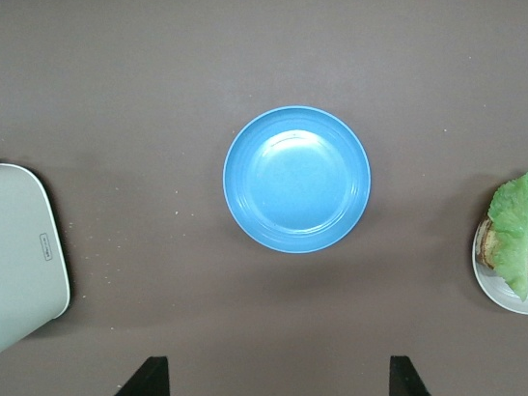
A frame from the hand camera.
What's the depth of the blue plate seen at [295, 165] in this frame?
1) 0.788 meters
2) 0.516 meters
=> 2
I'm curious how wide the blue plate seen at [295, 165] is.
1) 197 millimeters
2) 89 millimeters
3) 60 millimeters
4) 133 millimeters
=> 1
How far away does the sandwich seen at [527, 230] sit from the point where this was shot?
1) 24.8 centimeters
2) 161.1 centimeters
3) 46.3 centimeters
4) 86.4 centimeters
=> 3
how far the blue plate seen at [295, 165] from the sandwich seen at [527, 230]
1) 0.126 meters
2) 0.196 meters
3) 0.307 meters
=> 3
